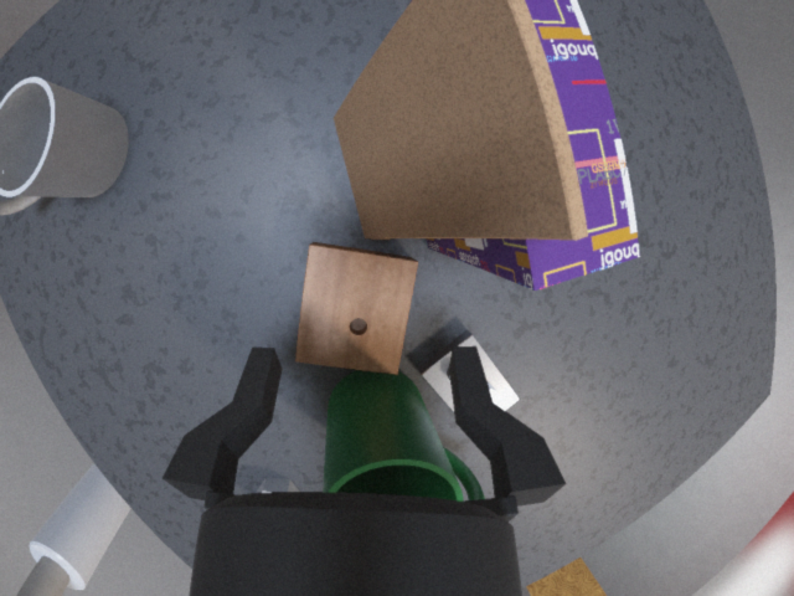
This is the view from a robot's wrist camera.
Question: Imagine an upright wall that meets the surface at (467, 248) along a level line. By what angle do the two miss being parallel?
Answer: 0 degrees.

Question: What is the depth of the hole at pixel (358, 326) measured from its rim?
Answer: 0.010 metres.

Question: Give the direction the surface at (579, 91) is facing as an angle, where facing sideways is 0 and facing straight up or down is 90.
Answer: 90 degrees.

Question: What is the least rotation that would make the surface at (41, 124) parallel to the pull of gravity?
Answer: 0 degrees.

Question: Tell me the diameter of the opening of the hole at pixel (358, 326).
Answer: 0.010 metres.

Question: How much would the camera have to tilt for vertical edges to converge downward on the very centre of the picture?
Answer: 14 degrees.

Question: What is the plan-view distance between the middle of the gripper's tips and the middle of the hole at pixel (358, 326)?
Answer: 0.011 metres.

